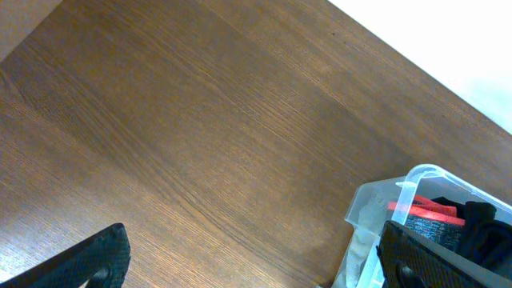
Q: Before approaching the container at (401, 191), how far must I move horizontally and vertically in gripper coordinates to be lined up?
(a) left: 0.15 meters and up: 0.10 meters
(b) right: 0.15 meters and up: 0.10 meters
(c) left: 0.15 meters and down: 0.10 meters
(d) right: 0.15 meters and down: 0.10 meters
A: d
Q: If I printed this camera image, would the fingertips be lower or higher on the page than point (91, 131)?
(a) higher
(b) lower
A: b
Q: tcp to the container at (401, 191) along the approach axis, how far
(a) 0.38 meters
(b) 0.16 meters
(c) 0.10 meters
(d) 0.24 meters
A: b
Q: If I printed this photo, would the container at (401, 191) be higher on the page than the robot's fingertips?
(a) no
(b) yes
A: b
